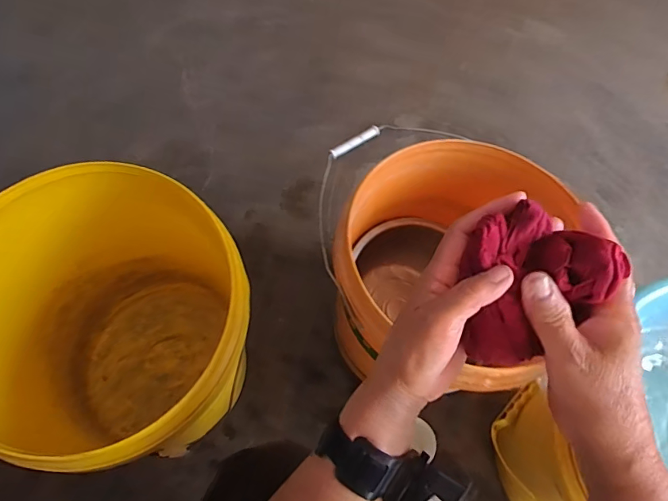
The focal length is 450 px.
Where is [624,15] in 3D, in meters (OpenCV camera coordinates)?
(0.744, -0.606, 1.225)

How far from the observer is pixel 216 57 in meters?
1.050

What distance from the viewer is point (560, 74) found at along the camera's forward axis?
114.3 cm

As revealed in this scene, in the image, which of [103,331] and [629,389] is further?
[103,331]

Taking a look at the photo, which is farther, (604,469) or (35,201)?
(35,201)

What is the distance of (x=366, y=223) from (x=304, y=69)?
552 millimetres

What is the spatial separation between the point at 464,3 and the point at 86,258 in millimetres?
1114

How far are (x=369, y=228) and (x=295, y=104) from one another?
1.523ft

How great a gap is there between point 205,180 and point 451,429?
66.7cm

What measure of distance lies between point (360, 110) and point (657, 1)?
88.6 centimetres

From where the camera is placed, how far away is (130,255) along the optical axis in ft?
2.253

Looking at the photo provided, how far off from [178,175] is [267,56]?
0.380 meters

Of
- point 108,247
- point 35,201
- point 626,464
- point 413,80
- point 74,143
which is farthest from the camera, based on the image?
point 413,80

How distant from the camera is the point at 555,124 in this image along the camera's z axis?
1082mm

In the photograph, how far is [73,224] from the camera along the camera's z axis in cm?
57.3

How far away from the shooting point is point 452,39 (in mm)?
1145

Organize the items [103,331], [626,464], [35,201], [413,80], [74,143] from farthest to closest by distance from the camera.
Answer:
[413,80] → [74,143] → [103,331] → [35,201] → [626,464]

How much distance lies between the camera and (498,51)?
1.154 m

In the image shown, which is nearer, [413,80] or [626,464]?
[626,464]

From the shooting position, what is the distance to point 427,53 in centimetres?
111.9

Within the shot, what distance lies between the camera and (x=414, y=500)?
32.1 centimetres

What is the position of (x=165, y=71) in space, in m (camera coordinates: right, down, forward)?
(-0.410, -0.434, 1.048)

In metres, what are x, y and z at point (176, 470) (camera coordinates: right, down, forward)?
(-0.254, 0.351, 0.693)
